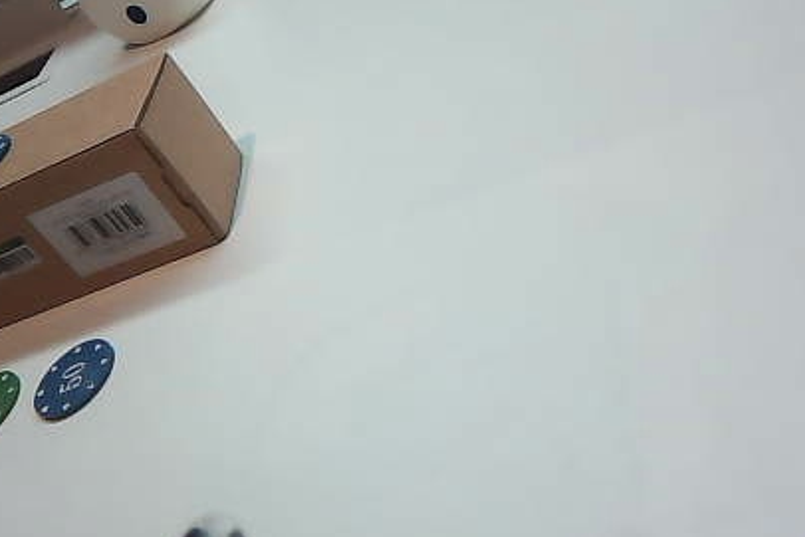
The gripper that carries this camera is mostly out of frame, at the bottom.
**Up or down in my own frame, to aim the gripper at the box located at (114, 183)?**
Down

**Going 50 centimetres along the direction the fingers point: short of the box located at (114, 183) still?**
Nope

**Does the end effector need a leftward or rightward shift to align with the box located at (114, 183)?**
Left

